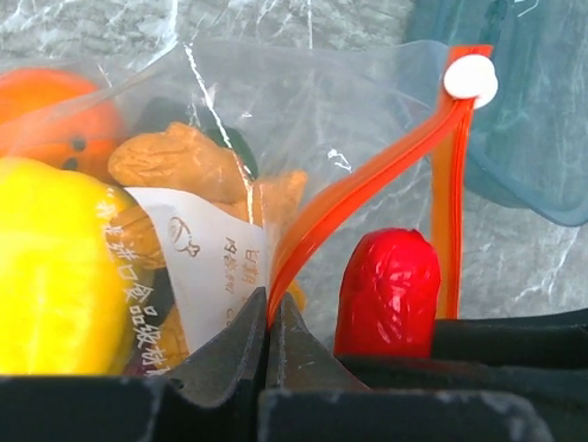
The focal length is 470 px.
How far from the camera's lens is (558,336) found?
144 millimetres

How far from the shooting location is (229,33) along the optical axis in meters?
0.335

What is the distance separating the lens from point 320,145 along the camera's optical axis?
14.29 inches

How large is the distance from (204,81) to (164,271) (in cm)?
19.5

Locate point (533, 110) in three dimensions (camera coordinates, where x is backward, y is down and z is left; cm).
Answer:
(-52.5, -12.4, -26.9)

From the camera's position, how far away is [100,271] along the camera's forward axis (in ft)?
0.539

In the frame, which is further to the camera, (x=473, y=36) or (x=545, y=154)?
(x=545, y=154)

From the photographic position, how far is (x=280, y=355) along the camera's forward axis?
91 mm

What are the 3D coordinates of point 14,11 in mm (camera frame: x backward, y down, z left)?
(-266, -118, 157)

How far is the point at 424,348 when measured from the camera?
0.142m

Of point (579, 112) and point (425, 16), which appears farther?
point (579, 112)

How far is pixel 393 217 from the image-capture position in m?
0.404

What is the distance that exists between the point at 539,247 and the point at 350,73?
0.302 m

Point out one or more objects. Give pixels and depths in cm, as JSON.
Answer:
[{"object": "white slider", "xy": [470, 80], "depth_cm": 14.8}]

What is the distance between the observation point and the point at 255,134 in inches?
13.39

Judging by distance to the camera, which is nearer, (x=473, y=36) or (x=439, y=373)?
(x=439, y=373)

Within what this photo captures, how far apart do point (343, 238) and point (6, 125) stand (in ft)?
0.796

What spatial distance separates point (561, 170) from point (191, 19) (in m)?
0.452
